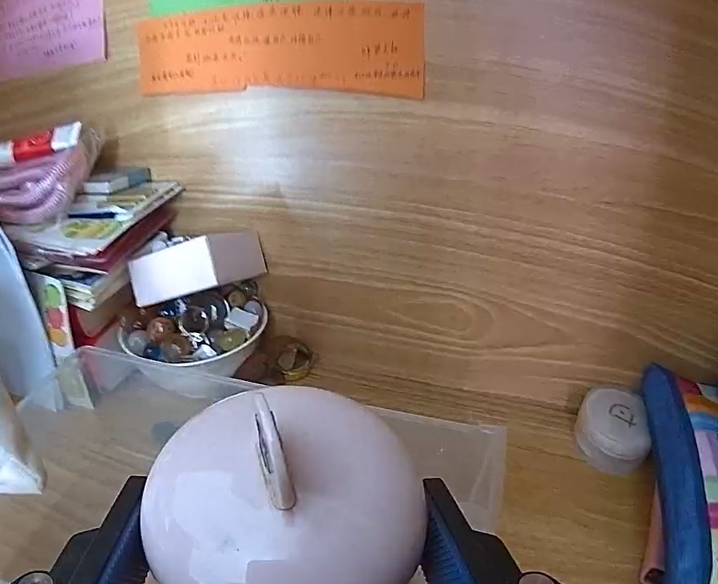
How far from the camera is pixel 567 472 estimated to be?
304mm

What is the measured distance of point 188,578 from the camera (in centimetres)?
7.3

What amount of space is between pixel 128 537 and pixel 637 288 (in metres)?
0.33

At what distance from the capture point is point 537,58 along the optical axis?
10.39 inches

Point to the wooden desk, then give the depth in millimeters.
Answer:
[569, 522], 267 millimeters

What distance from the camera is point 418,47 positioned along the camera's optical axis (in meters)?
0.28

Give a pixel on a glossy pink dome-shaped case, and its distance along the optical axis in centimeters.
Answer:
(282, 522), 7.8 centimeters

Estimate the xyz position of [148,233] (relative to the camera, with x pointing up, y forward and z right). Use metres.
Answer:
(0.046, 0.337, -0.151)

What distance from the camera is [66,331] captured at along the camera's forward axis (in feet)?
0.98

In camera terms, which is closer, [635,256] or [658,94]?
[658,94]

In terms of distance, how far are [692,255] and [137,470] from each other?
40.1cm

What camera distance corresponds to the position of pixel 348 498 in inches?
3.33

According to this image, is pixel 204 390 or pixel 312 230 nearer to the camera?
pixel 204 390

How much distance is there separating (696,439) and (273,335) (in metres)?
0.32

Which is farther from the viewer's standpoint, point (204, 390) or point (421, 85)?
point (421, 85)

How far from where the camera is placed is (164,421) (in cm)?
29.1

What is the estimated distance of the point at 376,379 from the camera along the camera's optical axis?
386 mm

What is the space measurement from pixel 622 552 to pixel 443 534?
0.24m

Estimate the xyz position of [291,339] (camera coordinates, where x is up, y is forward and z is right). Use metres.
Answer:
(-0.037, 0.389, -0.053)
